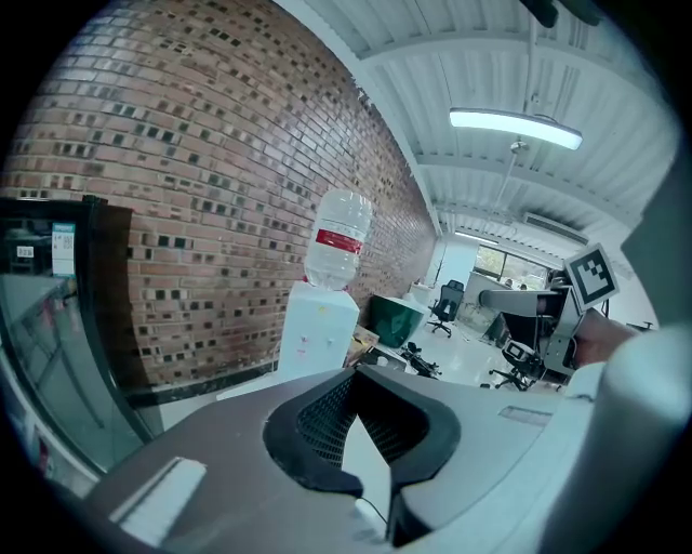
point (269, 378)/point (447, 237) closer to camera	point (269, 378)
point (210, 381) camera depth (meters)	0.73
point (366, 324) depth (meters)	2.25
